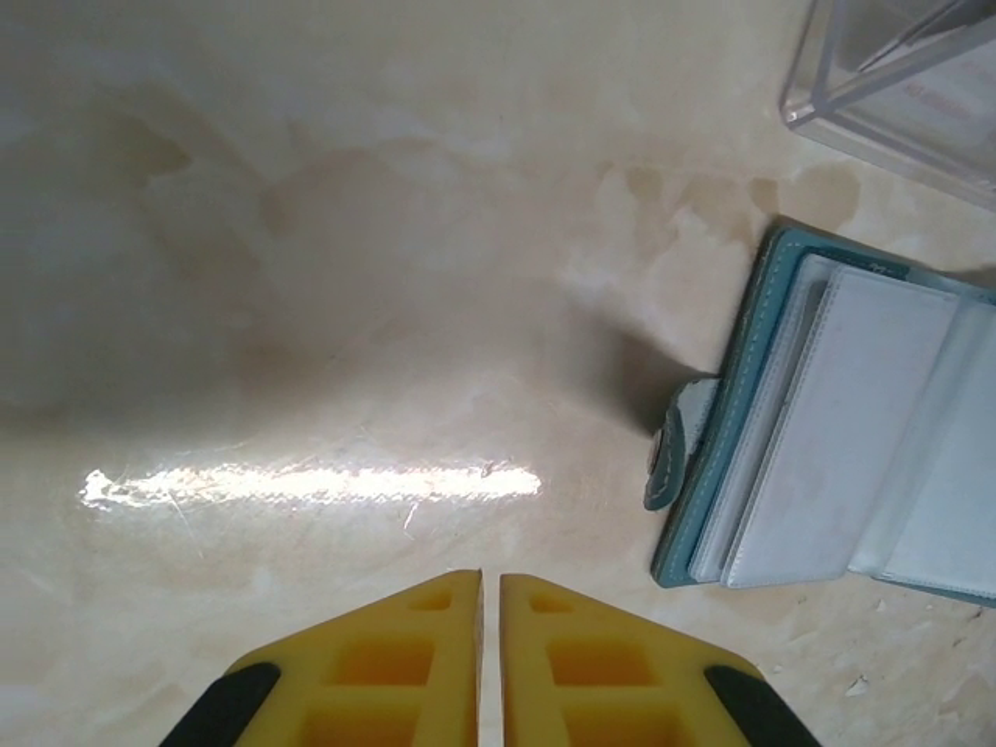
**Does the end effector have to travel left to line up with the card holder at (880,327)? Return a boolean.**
false

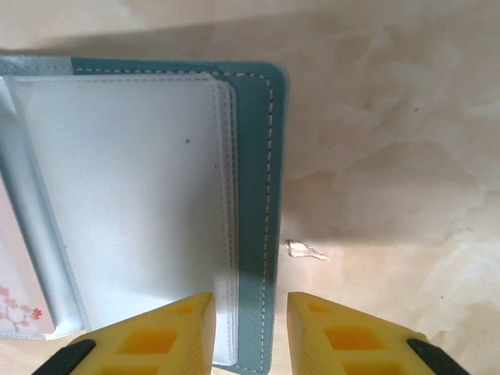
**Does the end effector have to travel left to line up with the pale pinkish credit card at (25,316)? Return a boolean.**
true

